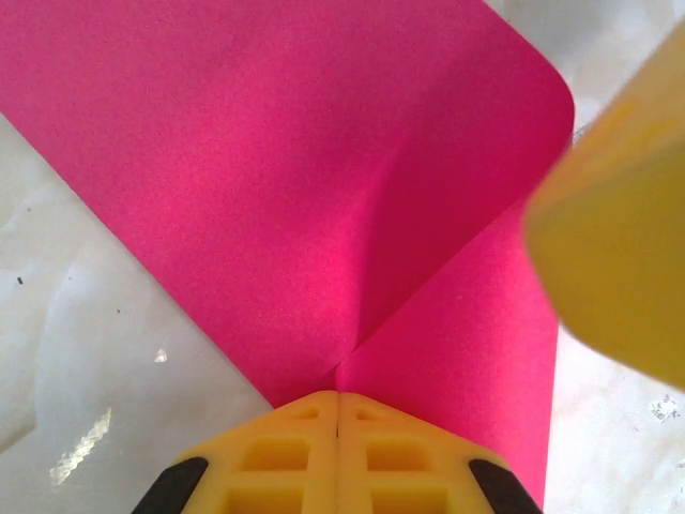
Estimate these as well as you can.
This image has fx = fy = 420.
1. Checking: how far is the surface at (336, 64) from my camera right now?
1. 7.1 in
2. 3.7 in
2
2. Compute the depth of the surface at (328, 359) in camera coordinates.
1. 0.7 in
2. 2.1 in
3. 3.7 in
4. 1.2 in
3
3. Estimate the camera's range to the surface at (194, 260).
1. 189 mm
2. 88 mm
2
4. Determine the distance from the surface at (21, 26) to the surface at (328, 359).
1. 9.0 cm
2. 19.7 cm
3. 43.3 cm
1
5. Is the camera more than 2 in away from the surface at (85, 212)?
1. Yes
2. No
1
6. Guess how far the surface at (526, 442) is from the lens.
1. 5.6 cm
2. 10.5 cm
2
